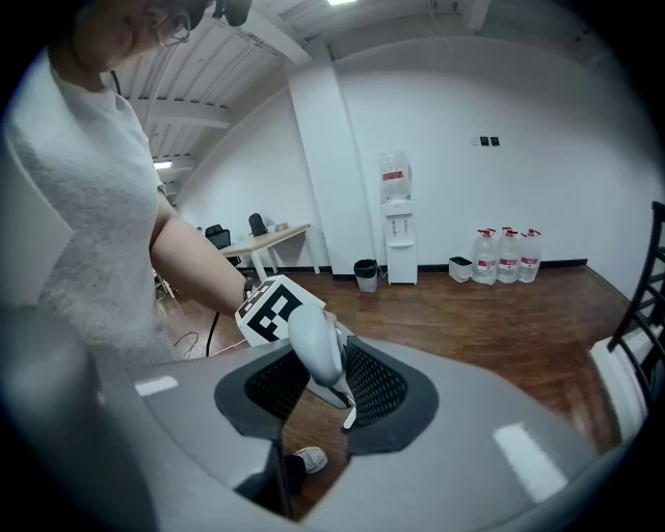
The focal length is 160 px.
**Range to the spot at pixel (283, 127), in m? Number only.**
1.63

**Kindly provide the distance between the spot at pixel (301, 182) and the spot at pixel (335, 123). [m] Number only.**
0.80

**Hey, which is nearer the camera, the spot at pixel (442, 311) or the spot at pixel (323, 267)?**
spot at pixel (442, 311)

**Which is farther from the spot the photo was taken from, the spot at pixel (335, 123) or the spot at pixel (273, 118)?**
spot at pixel (273, 118)

